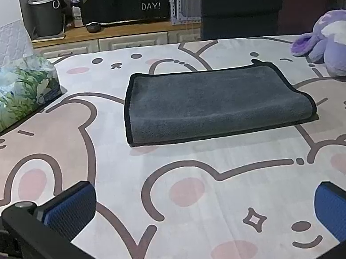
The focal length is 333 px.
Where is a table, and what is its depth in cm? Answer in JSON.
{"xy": [251, 183], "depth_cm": 41.2}
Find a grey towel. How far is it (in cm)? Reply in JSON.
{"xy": [213, 105], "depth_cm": 53.5}
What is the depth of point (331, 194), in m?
0.12
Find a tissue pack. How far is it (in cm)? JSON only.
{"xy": [6, 90], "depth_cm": 47.3}
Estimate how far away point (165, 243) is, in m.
0.34
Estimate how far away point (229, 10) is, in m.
1.36
